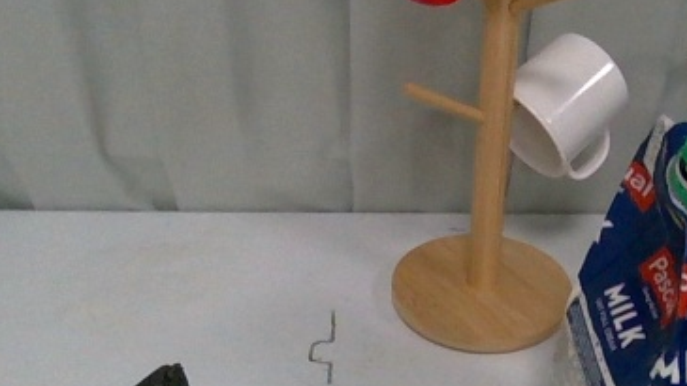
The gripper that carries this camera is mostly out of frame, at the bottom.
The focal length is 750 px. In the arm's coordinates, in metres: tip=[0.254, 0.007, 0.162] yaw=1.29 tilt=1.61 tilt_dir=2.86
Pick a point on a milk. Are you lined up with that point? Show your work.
Milk: at (650, 354)
Going straight down, the gripper lands: below the image
Gap right in the image ≈ 0.091 m
Gap up in the image ≈ 0.161 m
Image right, in the arm's axes = (cos(yaw), sin(yaw)) = (cos(1.29), sin(1.29)) = (0.277, 0.961)
Image up, in the arm's axes = (-sin(yaw), cos(yaw)) = (-0.961, 0.277)
Move = gap right * image right + gap up * image up = 0.091 * (0.277, 0.961) + 0.161 * (-0.961, 0.277) = (-0.130, 0.132) m
New position = tip + move = (0.254, 0.007) + (-0.130, 0.132) = (0.124, 0.139) m
Distance to move = sqrt((-0.130)^2 + 0.132^2) = 0.185 m
Lined up (within 0.02 m)? 0.185 >= 0.02, so no
